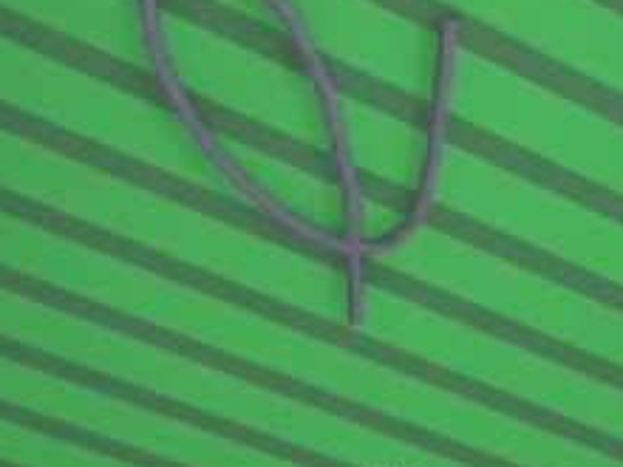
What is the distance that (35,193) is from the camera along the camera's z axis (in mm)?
342

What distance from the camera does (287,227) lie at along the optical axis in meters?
0.340

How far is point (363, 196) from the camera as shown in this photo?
0.329m

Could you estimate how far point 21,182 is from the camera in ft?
1.113
